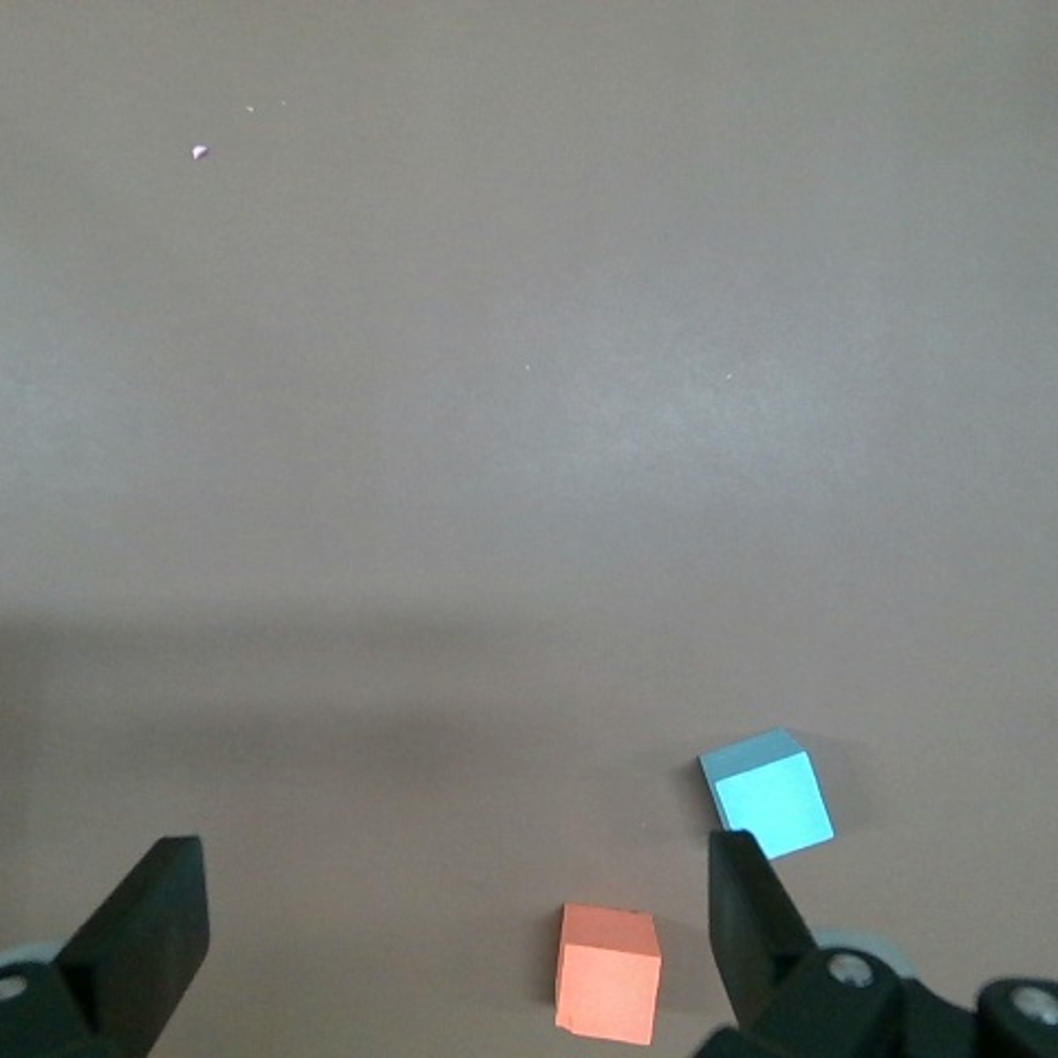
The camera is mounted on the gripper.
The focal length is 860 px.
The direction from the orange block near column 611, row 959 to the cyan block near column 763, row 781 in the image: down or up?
Up.
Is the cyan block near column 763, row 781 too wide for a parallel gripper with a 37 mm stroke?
Yes.
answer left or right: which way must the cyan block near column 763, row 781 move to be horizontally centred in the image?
Left.
